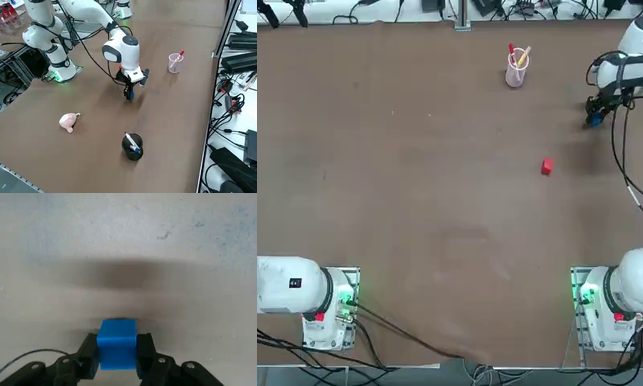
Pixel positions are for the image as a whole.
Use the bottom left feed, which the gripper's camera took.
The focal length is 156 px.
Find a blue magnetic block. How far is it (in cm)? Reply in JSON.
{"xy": [117, 344], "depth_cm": 12.6}
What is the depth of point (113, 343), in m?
0.126
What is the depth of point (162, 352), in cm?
18.6
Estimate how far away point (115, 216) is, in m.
0.147
